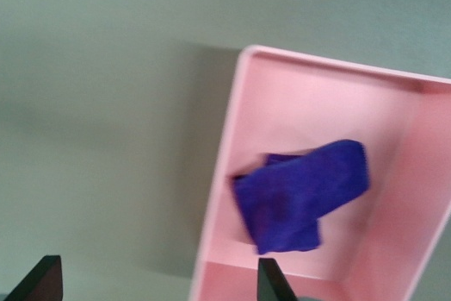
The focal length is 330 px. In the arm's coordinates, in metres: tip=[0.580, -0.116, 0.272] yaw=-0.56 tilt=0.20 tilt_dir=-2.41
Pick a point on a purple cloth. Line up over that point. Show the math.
Purple cloth: pixel (283, 197)
Going straight down, the gripper lands at: (186, 125)
Gap right in the image: about 0.122 m
Gap up in the image: about -0.086 m
Image right, in the arm's axes = (cos(yaw), sin(yaw)) = (cos(-0.56), sin(-0.56)) = (0.847, -0.531)
Image up, in the arm's axes = (-sin(yaw), cos(yaw)) = (0.531, 0.847)
Move = gap right * image right + gap up * image up = 0.122 * (0.847, -0.531) + (-0.086) * (0.531, 0.847) = (0.058, -0.138) m
New position = tip + move = (0.580, -0.116) + (0.058, -0.138) = (0.638, -0.254) m
Distance to move = sqrt(0.058^2 + (-0.138)^2) = 0.150 m
Lined up already (within 0.02 m)? 0.150 >= 0.02, so no
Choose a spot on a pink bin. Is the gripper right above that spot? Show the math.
Pink bin: pixel (295, 103)
Going straight down, the gripper lands at: (186, 125)
Gap right in the image: about 0.136 m
Gap up in the image: about 0.028 m
Image right, in the arm's axes = (cos(yaw), sin(yaw)) = (cos(-0.56), sin(-0.56)) = (0.847, -0.531)
Image up, in the arm's axes = (-sin(yaw), cos(yaw)) = (0.531, 0.847)
Move = gap right * image right + gap up * image up = 0.136 * (0.847, -0.531) + 0.028 * (0.531, 0.847) = (0.130, -0.049) m
New position = tip + move = (0.580, -0.116) + (0.130, -0.049) = (0.710, -0.165) m
Distance to move = sqrt(0.130^2 + (-0.049)^2) = 0.139 m
Lined up (within 0.02 m)? 0.139 >= 0.02, so no
